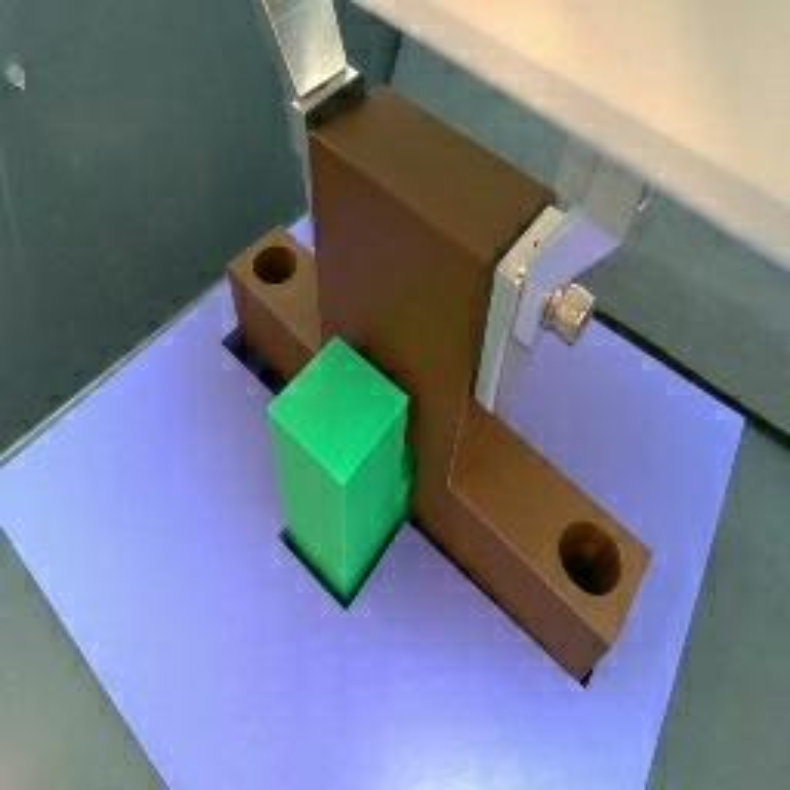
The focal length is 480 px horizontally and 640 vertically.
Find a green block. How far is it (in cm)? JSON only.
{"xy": [337, 430], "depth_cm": 13.7}
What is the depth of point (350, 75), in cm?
13.7
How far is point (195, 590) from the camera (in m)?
0.166
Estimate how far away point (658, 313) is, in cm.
30.6
